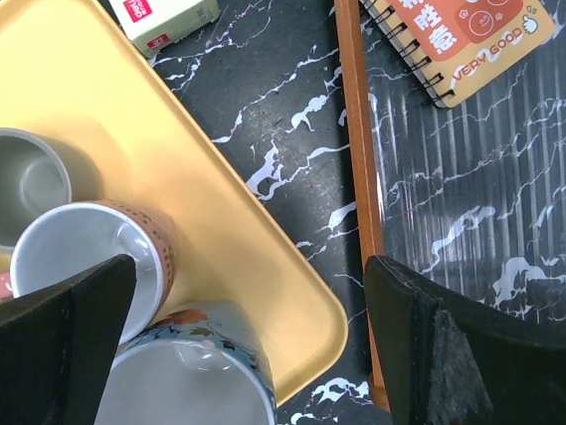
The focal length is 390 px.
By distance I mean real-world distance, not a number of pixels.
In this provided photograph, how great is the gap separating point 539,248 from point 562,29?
145mm

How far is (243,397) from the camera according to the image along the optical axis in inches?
8.26

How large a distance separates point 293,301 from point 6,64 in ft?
0.788

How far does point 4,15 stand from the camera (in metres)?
0.232

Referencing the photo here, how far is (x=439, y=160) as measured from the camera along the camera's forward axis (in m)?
0.265

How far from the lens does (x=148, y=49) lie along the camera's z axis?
234mm

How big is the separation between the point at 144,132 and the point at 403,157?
0.170 meters

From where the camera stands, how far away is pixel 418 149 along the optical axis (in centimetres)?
26.3

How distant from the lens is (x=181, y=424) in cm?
20.5

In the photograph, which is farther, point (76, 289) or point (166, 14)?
point (166, 14)

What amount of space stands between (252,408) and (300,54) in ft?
0.688

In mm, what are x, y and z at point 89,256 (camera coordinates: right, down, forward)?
(-107, 24, 211)

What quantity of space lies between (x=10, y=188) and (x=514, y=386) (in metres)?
0.269

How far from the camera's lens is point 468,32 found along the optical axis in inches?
9.42

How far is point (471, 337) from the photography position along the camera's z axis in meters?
0.076

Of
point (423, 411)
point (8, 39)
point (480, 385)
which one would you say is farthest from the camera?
point (8, 39)

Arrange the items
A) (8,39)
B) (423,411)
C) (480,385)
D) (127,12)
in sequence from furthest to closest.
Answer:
(8,39)
(127,12)
(423,411)
(480,385)

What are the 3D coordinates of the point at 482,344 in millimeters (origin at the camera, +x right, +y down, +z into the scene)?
(37, 24, 73)

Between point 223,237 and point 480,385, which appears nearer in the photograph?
point 480,385

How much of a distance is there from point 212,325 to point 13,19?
0.225m

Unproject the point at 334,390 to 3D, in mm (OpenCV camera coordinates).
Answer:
(37, 127, 277)

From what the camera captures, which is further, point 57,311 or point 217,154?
point 217,154

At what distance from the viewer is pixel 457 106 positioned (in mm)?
262
